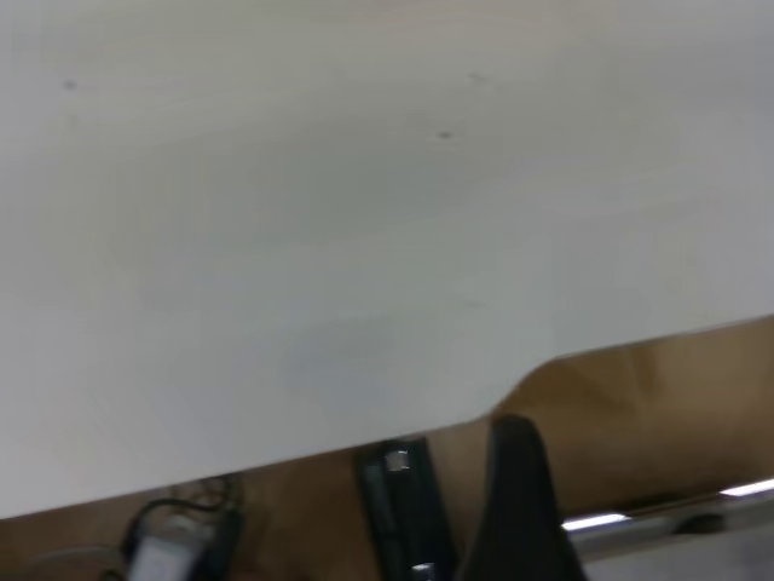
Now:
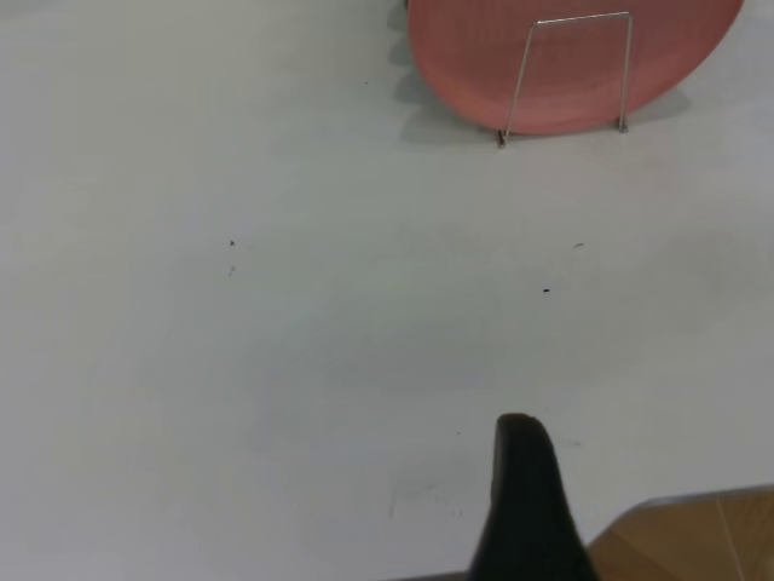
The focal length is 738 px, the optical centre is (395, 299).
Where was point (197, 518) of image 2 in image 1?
[86, 409]
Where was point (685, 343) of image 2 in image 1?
[600, 187]
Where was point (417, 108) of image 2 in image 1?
out of view
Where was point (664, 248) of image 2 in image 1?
[583, 78]
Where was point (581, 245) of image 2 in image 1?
[493, 77]
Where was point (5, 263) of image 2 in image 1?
out of view
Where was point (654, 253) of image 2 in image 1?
[572, 85]
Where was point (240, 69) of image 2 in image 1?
out of view
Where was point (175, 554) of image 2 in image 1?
[67, 448]
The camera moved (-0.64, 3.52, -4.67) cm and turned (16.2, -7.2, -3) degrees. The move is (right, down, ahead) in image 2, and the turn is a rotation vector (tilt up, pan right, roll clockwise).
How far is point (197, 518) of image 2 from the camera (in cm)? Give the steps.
In image 1: (86, 409)
Lens distortion: small
With the camera's turn undone = (86, 409) rotated by (-16.2, 7.2, 3) degrees = (159, 612)
Parallax in y = 612 - 518 = 94 px
Pixels from centre = 612 - 299 = 313 px
Depth = (focal length · move down - pixels from centre · move ahead) / parallax = (738 · 3.52 - 313 · (-4.67)) / 94 = (2597.76 - (-1461.71)) / 94 = 4059.47 / 94 = 43.2 cm
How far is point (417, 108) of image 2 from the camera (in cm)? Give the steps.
In image 1: out of view, so can't triangulate
Depth ≈ 54.2 cm
